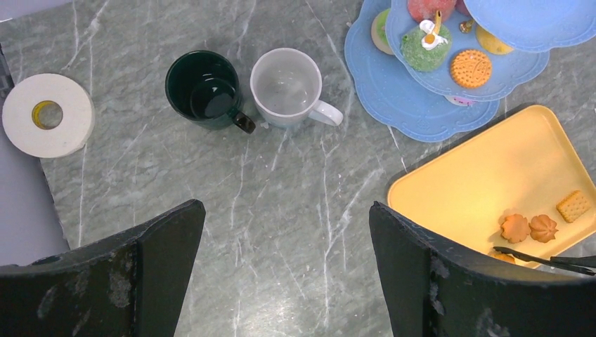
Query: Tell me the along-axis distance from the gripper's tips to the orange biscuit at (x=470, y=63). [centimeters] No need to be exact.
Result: about 25 centimeters
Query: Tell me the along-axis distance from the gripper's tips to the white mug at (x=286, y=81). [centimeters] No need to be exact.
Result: about 29 centimeters
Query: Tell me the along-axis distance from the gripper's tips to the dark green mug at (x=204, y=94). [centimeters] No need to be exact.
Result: about 28 centimeters
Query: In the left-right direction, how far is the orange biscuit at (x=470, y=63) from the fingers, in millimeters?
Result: right 211 millimeters
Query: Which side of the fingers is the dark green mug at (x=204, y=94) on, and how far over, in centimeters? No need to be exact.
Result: left 13 centimeters
